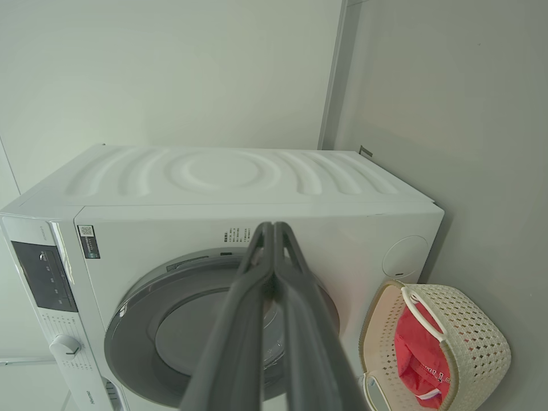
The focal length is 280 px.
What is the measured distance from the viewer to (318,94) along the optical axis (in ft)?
3.38

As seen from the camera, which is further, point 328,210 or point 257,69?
point 257,69

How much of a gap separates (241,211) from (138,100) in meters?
0.66

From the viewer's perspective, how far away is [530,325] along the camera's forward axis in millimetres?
384

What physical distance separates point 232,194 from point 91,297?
32.3 cm

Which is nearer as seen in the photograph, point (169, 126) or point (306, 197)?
point (306, 197)

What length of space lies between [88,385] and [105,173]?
479 mm

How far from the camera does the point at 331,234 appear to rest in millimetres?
505

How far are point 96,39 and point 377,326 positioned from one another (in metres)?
1.07

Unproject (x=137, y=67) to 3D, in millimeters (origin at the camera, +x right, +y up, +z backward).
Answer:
(-424, 426, -876)

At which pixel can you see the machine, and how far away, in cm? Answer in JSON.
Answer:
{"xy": [218, 177], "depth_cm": 63.7}

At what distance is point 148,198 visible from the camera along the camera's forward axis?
501 millimetres

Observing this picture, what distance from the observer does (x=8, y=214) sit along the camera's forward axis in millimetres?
414

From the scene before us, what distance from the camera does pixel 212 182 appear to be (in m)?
0.60

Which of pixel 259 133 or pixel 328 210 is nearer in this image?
pixel 328 210

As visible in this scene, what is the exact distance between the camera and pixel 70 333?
1.689 ft

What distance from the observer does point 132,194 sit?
515mm

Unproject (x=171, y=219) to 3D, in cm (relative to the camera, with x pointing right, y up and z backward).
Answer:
(-16.9, -2.3, -45.2)
